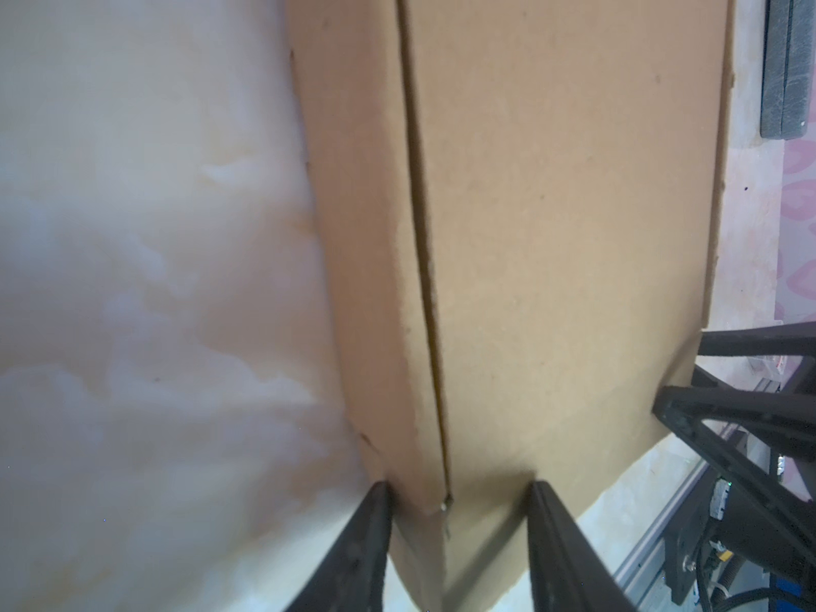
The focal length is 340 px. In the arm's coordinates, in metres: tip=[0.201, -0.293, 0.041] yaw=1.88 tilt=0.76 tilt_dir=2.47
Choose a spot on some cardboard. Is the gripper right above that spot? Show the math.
Cardboard: pixel (509, 128)
Spot straight below the gripper: (455, 504)
Offset right in the image: about -0.002 m
Offset up in the image: about 0.087 m
Image right, in the arm's axes = (cos(yaw), sin(yaw)) = (cos(1.88), sin(1.88)) = (-0.304, 0.953)
Image up, in the arm's axes = (-sin(yaw), cos(yaw)) = (-0.953, -0.304)
Move = offset right * image right + offset up * image up = -0.002 * (-0.304, 0.953) + 0.087 * (-0.953, -0.304) = (-0.082, -0.028) m
Goal = tip + move = (0.201, -0.293) + (-0.082, -0.028) = (0.119, -0.321) m
Distance to move = sqrt((-0.082)^2 + (-0.028)^2) = 0.087 m
Lined up (within 0.02 m)? 0.087 >= 0.02, so no
